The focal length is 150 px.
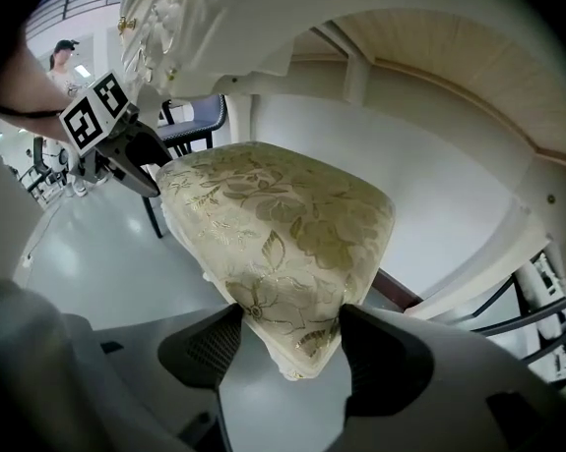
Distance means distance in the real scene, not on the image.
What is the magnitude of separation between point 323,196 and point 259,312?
0.12 metres

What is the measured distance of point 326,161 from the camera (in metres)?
0.44

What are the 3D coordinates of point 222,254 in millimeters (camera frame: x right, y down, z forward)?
(-47, 22, 110)

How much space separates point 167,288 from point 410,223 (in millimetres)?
819

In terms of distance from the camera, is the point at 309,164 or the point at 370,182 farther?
the point at 370,182

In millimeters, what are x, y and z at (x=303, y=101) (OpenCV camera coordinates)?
(61, -404, 394)

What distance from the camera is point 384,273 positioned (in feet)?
1.47

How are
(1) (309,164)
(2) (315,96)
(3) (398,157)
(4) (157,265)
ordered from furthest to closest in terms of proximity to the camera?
(4) (157,265)
(2) (315,96)
(3) (398,157)
(1) (309,164)

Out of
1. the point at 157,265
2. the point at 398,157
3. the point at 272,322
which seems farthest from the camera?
the point at 157,265

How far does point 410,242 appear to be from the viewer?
13.66 inches

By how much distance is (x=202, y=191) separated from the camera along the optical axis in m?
0.14

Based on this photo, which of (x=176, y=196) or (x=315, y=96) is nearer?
(x=176, y=196)

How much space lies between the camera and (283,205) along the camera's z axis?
12.9cm

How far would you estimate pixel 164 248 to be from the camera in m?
0.55

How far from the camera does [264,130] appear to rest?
1.793ft

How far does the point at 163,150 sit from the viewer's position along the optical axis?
0.22 meters

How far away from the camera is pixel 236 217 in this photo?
121 mm

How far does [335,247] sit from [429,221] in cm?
39.4

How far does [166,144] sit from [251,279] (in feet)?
2.01

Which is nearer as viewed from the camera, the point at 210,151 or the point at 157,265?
the point at 210,151

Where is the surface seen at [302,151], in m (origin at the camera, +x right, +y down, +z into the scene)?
(0.066, -0.261, 0.483)

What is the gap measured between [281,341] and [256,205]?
0.351 ft

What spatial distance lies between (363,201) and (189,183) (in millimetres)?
193
